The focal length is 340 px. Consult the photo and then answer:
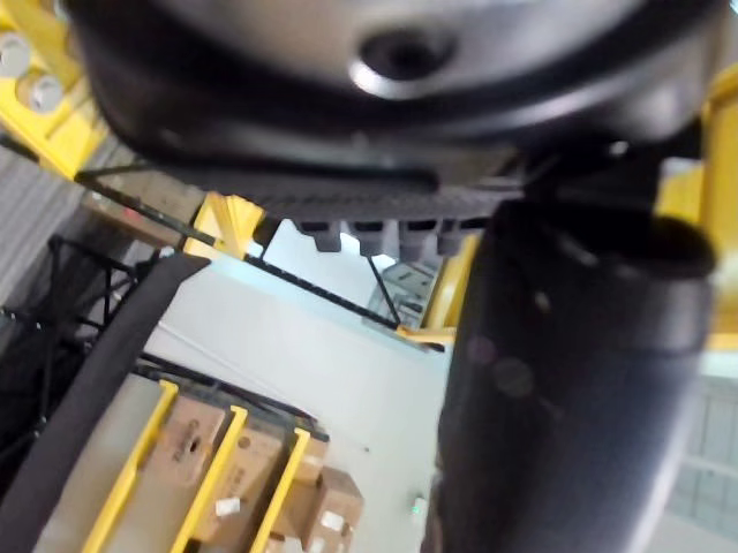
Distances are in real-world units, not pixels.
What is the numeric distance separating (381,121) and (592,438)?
0.053m

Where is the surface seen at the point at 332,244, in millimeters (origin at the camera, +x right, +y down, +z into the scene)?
(-14, -14, 94)

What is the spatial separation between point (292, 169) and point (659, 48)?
0.048 meters

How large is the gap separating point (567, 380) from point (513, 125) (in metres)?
0.036

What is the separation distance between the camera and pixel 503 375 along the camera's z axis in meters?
0.055

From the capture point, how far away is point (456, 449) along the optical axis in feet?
0.213

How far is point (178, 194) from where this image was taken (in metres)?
1.186

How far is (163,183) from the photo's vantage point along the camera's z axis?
1167 mm

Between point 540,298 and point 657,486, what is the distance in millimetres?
31

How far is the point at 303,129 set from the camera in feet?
0.153

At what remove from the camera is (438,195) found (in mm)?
60

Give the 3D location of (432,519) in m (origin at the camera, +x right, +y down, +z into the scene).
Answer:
(0.010, 0.048, 0.074)

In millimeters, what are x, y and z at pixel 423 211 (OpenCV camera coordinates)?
(8, -18, 72)

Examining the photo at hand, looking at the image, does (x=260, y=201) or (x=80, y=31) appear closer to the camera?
(x=80, y=31)

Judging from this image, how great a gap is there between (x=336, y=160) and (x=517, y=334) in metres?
0.038

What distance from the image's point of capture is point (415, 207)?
69 mm

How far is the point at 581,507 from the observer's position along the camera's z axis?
0.051m

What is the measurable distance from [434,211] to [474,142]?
0.026 m

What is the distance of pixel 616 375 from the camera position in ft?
0.154
